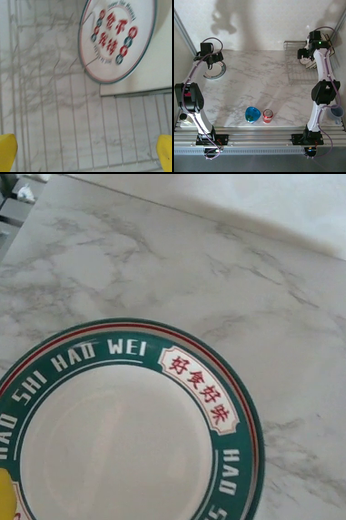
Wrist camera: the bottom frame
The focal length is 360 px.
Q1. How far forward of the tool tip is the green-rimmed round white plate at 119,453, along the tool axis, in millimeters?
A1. 120

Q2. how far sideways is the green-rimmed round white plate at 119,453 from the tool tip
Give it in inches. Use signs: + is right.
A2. -2.0

